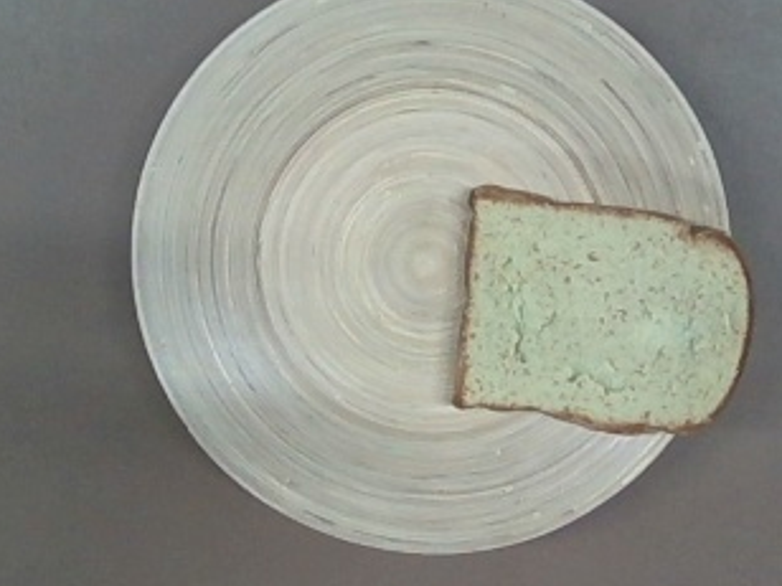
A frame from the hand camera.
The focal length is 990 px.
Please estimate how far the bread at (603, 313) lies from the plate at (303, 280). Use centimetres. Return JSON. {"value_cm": 16.0}
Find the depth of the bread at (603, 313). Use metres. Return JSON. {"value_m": 0.484}
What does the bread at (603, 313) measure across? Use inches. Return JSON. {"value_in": 5.5}
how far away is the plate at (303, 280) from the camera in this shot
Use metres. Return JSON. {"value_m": 0.527}
